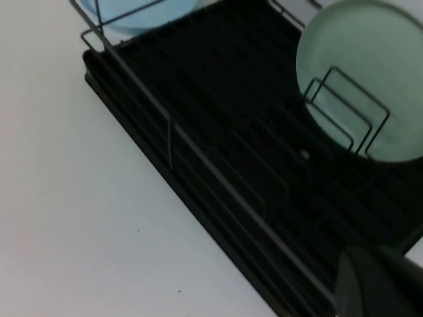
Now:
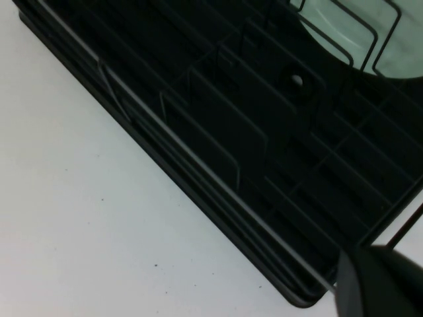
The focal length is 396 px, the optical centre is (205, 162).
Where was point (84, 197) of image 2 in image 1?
[118, 226]
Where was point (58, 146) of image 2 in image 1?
[102, 181]
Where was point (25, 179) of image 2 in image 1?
[70, 205]
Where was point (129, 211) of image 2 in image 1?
[155, 242]
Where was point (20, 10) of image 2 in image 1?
[86, 71]
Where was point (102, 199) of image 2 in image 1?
[133, 230]
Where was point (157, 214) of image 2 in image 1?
[178, 248]
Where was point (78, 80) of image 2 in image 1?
[125, 131]
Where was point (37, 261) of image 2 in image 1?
[71, 276]
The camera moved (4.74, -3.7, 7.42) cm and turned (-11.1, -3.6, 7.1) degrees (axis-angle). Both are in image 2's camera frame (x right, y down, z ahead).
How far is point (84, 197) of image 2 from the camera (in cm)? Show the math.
Same point in image 1: (118, 226)
Lens distortion: small
Without the rotation = (118, 226) rotated by (11.1, 3.6, -7.1) degrees = (148, 157)
Parallax in x = 148 - 84 = 64 px
Pixels from centre = 148 - 205 = -57 px
Depth = (focal length · move right - pixels from centre · move ahead) / parallax = (396 · 4.74 - (-57) · 7.42) / 64 = (1877.04 - (-422.94)) / 64 = 2299.98 / 64 = 35.9 cm
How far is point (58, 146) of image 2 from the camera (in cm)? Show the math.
Same point in image 1: (102, 181)
Lens distortion: small
Without the rotation = (102, 181) rotated by (11.1, 3.6, -7.1) degrees = (126, 115)
Parallax in x = 126 - 58 = 68 px
Pixels from centre = 126 - 205 = -79 px
Depth = (focal length · move right - pixels from centre · move ahead) / parallax = (396 · 4.74 - (-79) · 7.42) / 68 = (1877.04 - (-586.18)) / 68 = 2463.22 / 68 = 36.2 cm
